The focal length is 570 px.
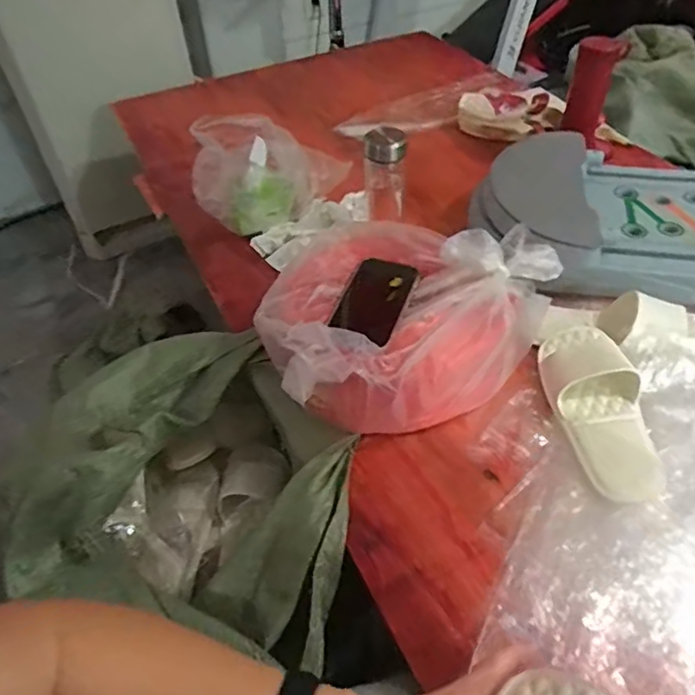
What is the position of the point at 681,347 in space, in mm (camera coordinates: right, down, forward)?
(426, 1, 732)

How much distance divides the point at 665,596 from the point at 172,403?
618 millimetres

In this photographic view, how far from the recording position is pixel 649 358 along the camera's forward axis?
726mm

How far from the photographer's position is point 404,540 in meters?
0.643

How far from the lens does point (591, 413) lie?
684 mm

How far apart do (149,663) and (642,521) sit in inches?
19.22

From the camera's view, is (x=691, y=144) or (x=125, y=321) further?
(x=691, y=144)

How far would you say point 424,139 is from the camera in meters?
1.218

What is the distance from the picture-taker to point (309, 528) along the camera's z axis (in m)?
0.622

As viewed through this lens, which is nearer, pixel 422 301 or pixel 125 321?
pixel 422 301

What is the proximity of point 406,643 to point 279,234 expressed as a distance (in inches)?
24.90

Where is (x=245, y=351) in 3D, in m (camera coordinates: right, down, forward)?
(-0.141, 0.005, 0.789)

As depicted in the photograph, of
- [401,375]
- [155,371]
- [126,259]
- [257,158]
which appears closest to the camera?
[401,375]

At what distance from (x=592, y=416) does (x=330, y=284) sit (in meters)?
0.352

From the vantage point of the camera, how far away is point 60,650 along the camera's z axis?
0.374 metres

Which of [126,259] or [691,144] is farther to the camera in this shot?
[126,259]

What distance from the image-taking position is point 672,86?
1493 mm

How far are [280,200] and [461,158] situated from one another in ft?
1.598

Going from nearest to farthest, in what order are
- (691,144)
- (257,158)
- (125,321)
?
1. (257,158)
2. (125,321)
3. (691,144)

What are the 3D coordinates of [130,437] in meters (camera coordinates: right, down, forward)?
(-0.255, 0.106, 0.674)

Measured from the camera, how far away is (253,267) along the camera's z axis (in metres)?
0.907

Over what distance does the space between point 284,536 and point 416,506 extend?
15.4 cm

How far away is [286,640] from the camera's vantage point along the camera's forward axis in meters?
0.582
